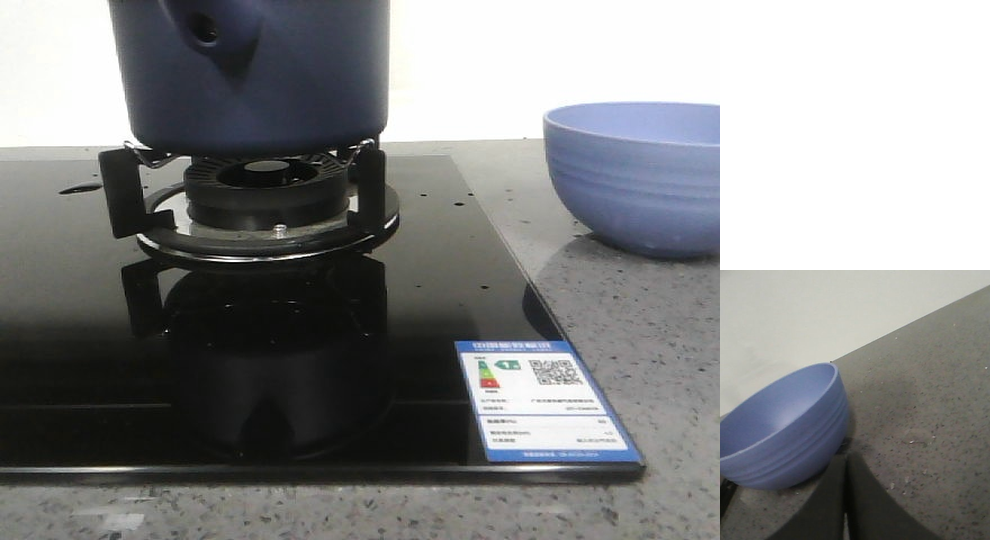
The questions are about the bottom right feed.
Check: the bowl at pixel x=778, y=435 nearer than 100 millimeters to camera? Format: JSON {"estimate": false}
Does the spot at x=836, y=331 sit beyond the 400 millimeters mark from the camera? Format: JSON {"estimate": true}
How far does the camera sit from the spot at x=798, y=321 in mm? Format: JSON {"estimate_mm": 540}
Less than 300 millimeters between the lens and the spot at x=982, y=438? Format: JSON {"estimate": true}
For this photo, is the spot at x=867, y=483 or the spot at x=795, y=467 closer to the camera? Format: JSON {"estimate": "spot at x=867, y=483"}
